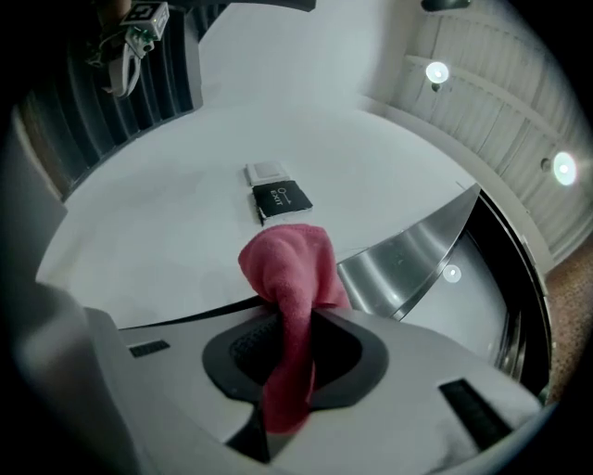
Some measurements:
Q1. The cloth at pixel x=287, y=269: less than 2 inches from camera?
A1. no

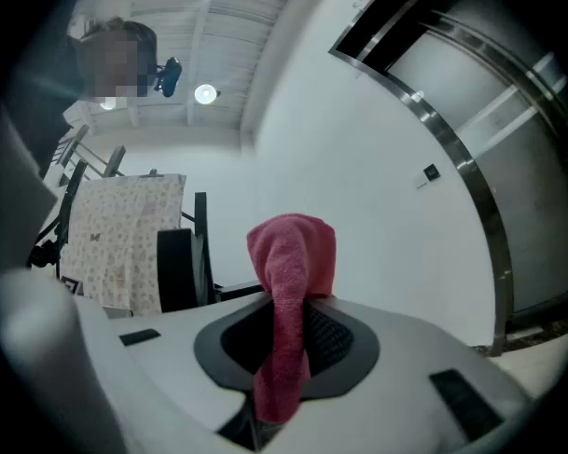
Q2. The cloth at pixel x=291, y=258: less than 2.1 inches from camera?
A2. no

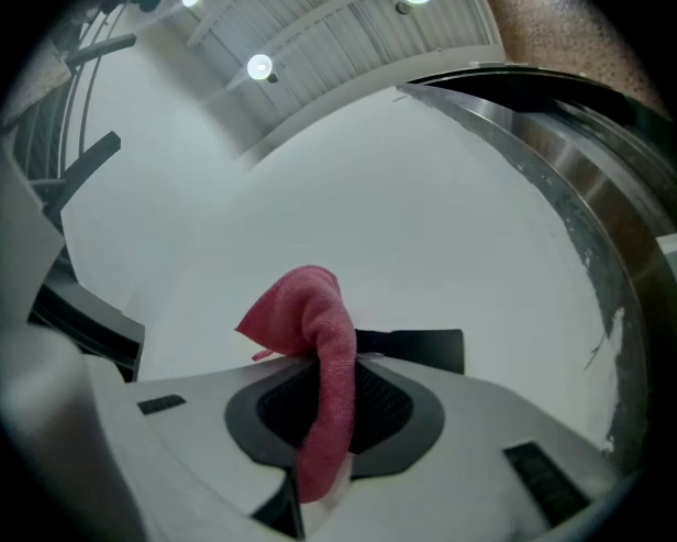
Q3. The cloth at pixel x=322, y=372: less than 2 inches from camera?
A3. no

